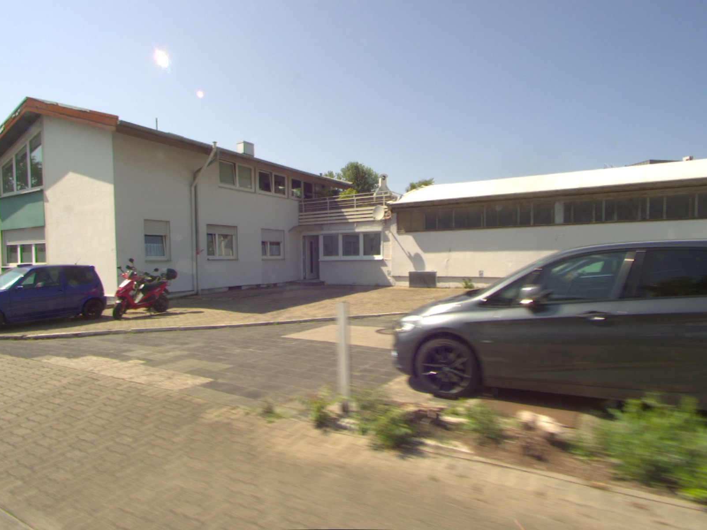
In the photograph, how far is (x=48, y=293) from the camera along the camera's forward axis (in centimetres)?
991

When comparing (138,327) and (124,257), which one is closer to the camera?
(138,327)

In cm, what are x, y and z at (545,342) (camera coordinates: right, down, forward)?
(178, 70, 410)

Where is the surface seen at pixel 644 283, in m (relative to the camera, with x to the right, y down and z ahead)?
(2.53, 0.16, 3.89)

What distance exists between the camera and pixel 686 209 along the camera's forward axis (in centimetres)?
1436

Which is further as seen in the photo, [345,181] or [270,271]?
[345,181]

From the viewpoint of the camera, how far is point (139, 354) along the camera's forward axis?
6494 millimetres

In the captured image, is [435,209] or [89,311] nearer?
[89,311]

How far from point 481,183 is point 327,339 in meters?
15.1

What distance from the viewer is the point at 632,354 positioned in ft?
12.4

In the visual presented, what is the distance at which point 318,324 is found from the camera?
9731 millimetres

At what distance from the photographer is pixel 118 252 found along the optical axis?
13365 mm

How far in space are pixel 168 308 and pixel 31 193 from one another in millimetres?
8510

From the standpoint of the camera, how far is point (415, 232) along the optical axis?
18.9 meters

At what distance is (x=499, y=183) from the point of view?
19.5m

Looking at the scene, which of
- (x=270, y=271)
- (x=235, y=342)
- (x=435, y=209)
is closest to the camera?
(x=235, y=342)

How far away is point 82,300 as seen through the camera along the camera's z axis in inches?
416

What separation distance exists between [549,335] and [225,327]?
7062 millimetres

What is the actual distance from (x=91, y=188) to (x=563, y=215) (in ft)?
53.8

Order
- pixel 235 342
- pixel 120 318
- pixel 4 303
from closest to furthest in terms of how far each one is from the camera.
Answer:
pixel 235 342 → pixel 4 303 → pixel 120 318

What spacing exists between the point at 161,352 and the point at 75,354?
51.0 inches

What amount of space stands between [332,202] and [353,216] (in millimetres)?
1403

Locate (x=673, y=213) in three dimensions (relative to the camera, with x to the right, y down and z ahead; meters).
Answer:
(10.38, -1.59, 14.59)
